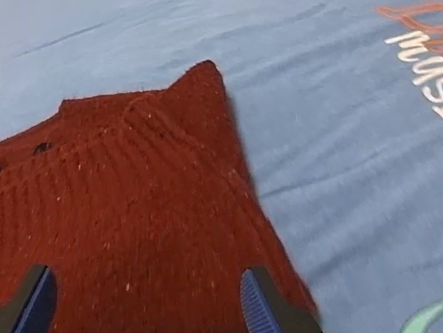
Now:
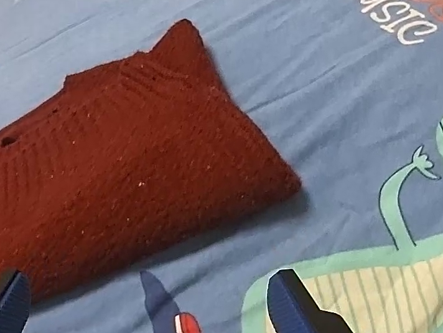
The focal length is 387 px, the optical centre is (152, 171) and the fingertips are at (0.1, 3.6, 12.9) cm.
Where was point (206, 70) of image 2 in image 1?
[225, 137]
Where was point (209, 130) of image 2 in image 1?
[219, 235]
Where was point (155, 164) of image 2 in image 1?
[150, 265]
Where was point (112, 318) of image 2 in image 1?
out of view
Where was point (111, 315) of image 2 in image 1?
out of view
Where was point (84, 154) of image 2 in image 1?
[69, 220]
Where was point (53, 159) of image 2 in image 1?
[33, 215]
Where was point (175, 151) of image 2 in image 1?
[175, 252]
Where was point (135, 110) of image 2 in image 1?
[135, 175]
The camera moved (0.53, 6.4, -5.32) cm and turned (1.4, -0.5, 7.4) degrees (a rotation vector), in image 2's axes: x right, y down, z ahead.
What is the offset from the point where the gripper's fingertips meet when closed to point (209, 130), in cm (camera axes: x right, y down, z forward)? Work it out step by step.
Match in image 1: (219, 235)
Lens distortion: small
Corrected for the turn = (219, 235) rotated by (-1.4, 0.5, -7.4) degrees = (231, 235)
Disparity in y = 235 − 130 = 105 px
Pixels from centre = 235 − 171 = 64 px
Depth = (focal length × move down − pixels from centre × move ahead) ÷ disparity = (387 × 6.4 − 64 × (-5.32)) ÷ 105 = (2476.8 − (-340.48)) ÷ 105 = 2817.28 ÷ 105 = 26.8 cm
Right of the camera = (x − centre x) × depth ÷ focal length = (209 − 152) × 26.8 ÷ 387 = 3.9 cm
Down from the camera = (y − centre y) × depth ÷ focal length = (130 − 171) × 26.8 ÷ 387 = -2.8 cm
Offset = (right, down, depth) − fingertips = (3.9, -2.8, 26.8) − (0.1, 3.6, 12.9) = (3.8, -6.4, 13.9) cm
Between the fingers? no
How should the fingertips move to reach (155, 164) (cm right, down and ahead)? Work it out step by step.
Match in image 1: (150, 265)
Lens distortion: small
Corrected for the turn = (150, 265) rotated by (-1.4, 0.5, -7.4) degrees = (166, 274)
Disparity in y = 274 − 164 = 110 px
Pixels from centre = 274 − 171 = 103 px
Depth = (focal length × move down − pixels from centre × move ahead) ÷ disparity = (387 × 6.4 − 103 × (-5.32)) ÷ 110 = (2476.8 − (-547.96)) ÷ 110 = 3024.76 ÷ 110 = 27.5 cm
Right of the camera = (x − centre x) × depth ÷ focal length = (155 − 152) × 27.5 ÷ 387 = 0.2 cm
Down from the camera = (y − centre y) × depth ÷ focal length = (164 − 171) × 27.5 ÷ 387 = -0.5 cm
Offset = (right, down, depth) − fingertips = (0.2, -0.5, 27.5) − (0.1, 3.6, 12.9) = (0.1, -4.1, 14.6) cm
Between the fingers? no
